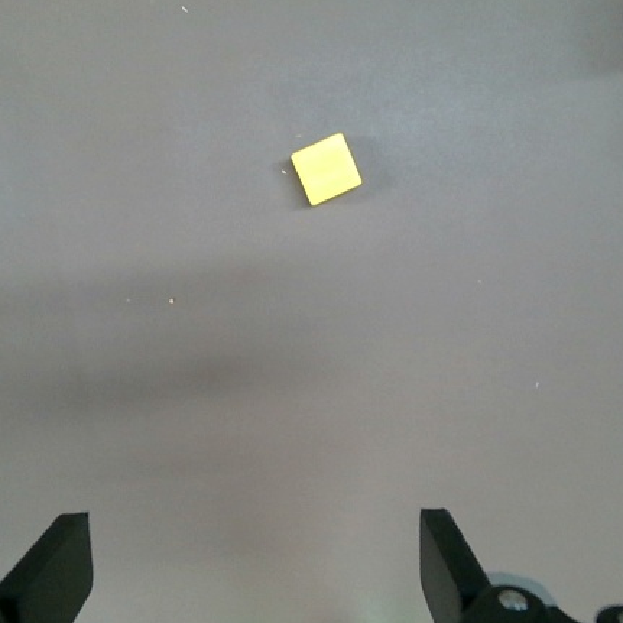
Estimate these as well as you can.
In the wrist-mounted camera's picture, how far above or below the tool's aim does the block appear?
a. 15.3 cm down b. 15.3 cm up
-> b. 15.3 cm up
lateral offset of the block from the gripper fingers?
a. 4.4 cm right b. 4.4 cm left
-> a. 4.4 cm right
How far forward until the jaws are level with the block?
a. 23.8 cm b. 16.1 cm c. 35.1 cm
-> c. 35.1 cm
